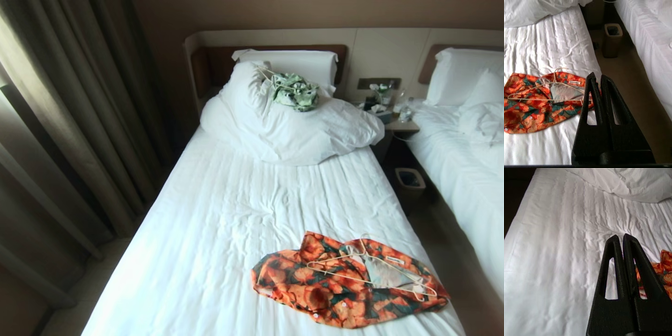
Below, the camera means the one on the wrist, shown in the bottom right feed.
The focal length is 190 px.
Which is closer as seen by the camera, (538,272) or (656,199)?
(538,272)

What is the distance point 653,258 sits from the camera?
0.885 m

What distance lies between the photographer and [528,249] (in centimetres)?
80.4

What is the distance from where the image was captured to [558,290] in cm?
69.8

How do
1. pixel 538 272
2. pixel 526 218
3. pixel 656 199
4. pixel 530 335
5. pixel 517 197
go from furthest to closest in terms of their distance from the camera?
pixel 517 197
pixel 656 199
pixel 526 218
pixel 538 272
pixel 530 335

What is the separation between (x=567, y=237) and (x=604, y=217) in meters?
0.276

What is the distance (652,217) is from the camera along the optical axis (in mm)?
1131

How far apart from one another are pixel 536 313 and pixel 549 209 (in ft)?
1.923

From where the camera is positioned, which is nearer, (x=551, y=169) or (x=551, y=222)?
(x=551, y=222)

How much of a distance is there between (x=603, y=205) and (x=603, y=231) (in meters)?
0.246

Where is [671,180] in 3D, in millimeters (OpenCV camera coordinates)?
(533, -461, 1175)

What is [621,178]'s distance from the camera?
3.826ft

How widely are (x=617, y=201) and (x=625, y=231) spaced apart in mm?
294

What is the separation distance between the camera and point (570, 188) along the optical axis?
1.212 meters

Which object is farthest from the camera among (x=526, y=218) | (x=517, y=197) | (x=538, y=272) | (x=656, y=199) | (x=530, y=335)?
(x=517, y=197)

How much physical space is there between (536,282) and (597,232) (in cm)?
41.0

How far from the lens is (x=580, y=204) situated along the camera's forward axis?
110.7 centimetres

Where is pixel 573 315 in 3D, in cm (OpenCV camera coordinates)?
(-4.9, 21.0, 64.0)

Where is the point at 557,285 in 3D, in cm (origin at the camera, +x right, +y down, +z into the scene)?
(-11.3, 12.1, 71.1)

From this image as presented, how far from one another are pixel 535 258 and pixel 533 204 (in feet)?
1.264

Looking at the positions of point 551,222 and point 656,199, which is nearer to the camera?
point 551,222

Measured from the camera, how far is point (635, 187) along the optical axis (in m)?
1.171

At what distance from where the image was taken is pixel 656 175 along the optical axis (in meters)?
1.155
